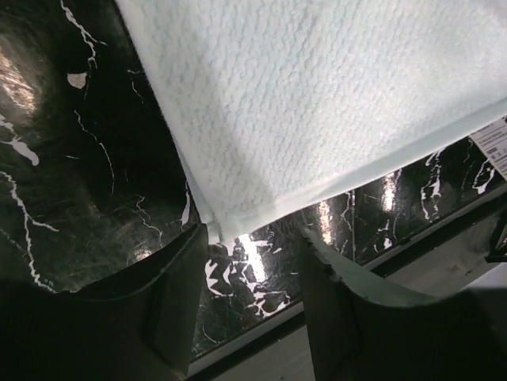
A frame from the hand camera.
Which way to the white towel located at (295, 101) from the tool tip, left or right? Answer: Pretty sure it's right.
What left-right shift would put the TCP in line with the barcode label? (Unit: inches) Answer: 7.2 inches to the right, more or less.
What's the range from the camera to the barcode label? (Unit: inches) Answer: It's 9.2 inches away.
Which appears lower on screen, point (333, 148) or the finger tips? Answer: The finger tips are lower in the photo.
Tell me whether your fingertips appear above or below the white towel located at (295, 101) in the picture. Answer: In the picture, the fingertips are below the white towel located at (295, 101).
